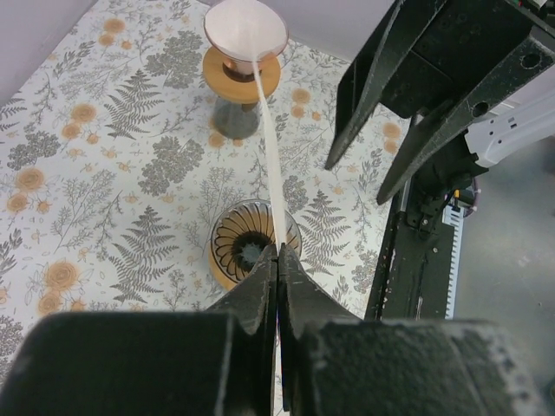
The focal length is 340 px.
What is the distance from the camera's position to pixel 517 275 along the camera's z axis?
0.64m

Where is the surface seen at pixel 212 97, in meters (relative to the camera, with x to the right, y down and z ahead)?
(-0.138, -0.218, 0.663)

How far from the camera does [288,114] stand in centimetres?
68.0

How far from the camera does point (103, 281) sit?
1.679ft

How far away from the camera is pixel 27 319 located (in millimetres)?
476

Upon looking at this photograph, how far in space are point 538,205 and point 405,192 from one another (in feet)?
1.00

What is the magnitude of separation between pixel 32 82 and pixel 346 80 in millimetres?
630

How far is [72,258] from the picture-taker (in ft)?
1.69

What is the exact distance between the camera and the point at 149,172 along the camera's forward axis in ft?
1.92

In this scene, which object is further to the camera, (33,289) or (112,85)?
(112,85)

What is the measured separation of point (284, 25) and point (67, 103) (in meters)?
0.42

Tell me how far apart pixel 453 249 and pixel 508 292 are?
0.13m

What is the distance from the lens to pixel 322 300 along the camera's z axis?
0.09m

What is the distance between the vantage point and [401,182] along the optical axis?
21.7cm

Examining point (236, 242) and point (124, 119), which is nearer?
point (236, 242)

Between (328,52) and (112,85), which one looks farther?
(328,52)

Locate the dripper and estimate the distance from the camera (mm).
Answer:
(252, 247), 479 mm

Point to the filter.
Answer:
(273, 165)

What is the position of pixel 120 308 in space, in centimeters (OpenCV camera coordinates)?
(-24.1, 14.9, 50.3)
